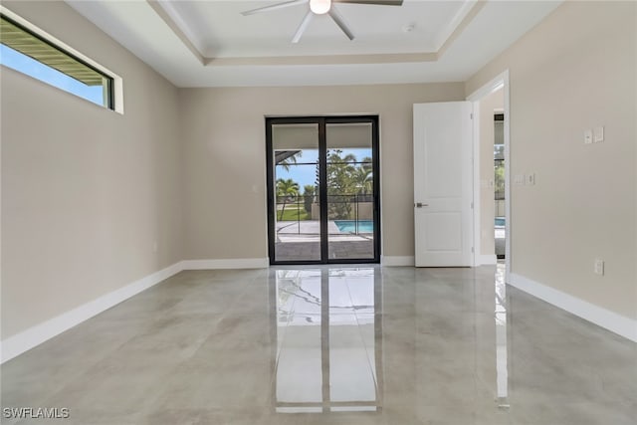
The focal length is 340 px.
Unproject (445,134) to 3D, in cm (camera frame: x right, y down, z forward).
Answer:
(178, -109, 482)

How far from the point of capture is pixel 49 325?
254cm

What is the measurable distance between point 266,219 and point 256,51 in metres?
2.26

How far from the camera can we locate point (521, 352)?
86.1 inches

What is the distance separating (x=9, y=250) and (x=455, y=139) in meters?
4.86

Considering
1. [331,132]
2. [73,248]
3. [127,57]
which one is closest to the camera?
[73,248]

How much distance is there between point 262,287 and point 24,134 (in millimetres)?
2532

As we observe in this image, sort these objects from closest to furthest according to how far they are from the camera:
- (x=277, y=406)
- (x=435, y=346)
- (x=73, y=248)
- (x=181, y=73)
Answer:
(x=277, y=406)
(x=435, y=346)
(x=73, y=248)
(x=181, y=73)

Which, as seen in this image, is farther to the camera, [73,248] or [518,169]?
[518,169]

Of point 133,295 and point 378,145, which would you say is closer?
point 133,295

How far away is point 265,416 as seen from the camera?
5.21ft

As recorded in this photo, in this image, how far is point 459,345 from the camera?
231cm

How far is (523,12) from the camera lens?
310 centimetres

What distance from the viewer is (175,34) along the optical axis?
3.37 m

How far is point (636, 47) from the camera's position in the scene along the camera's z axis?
2322 millimetres

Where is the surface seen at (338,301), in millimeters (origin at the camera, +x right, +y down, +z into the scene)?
(199, 865, 3363)

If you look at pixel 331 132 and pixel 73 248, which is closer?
pixel 73 248

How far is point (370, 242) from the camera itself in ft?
18.0

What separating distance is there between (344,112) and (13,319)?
14.0ft

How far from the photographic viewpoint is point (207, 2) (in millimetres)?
3205

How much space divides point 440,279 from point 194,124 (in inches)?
158

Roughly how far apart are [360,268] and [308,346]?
8.91 feet

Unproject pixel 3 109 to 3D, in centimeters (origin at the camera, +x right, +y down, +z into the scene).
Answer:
(-203, -66, 222)
